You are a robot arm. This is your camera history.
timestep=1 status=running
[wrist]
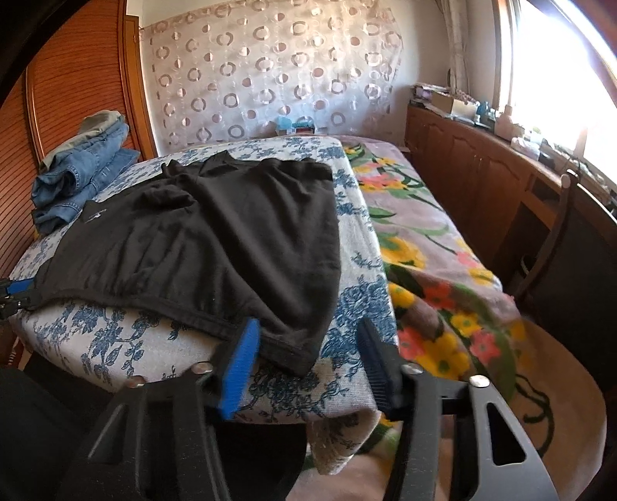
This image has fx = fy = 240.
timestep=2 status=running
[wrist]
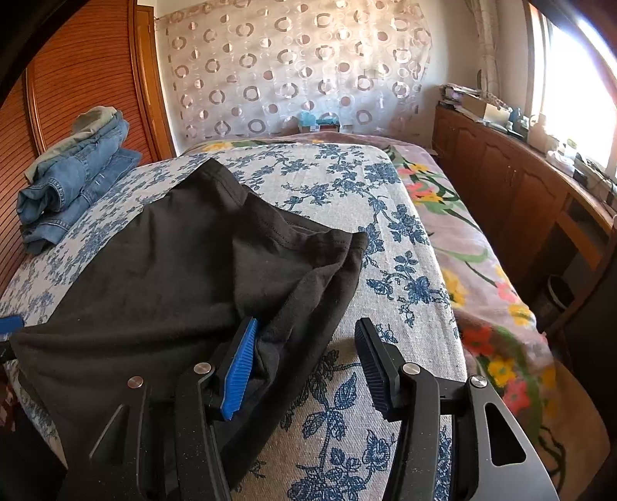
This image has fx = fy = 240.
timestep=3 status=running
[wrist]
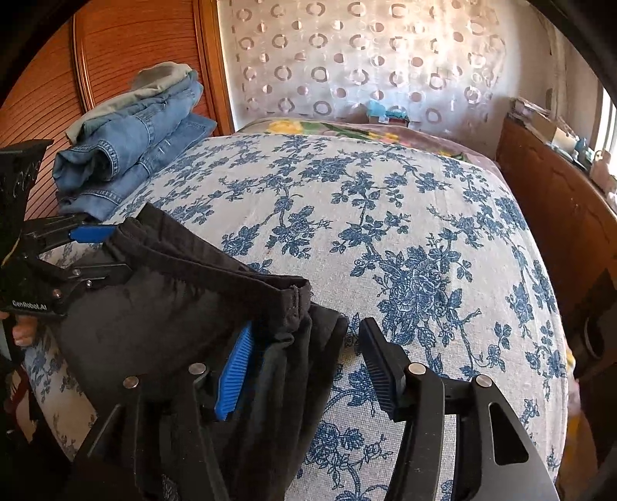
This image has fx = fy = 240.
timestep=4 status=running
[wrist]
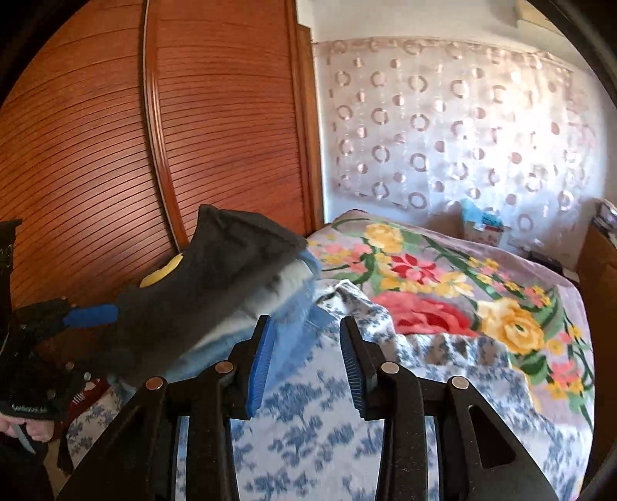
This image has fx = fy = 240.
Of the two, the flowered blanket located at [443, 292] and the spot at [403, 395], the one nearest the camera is the spot at [403, 395].
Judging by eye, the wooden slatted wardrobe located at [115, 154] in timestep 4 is 50.3 cm from the camera.
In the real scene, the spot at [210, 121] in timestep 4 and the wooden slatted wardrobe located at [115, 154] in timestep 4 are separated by 35.0 cm, point to point.
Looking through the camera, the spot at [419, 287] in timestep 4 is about 78.7 cm away.
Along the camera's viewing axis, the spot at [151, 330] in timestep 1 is 14.3 cm out.
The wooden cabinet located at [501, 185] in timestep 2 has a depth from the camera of 93.5 cm.
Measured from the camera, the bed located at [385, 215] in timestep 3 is 20.4 cm away.
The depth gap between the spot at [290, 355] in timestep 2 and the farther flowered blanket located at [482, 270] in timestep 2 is 37.9 cm.
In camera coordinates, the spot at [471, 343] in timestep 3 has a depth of 11.8 cm.
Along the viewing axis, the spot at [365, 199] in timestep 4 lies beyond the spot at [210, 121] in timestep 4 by 134.0 cm.
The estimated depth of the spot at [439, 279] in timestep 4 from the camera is 81.0 cm.
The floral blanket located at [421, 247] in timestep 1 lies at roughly 59.5 cm from the camera.
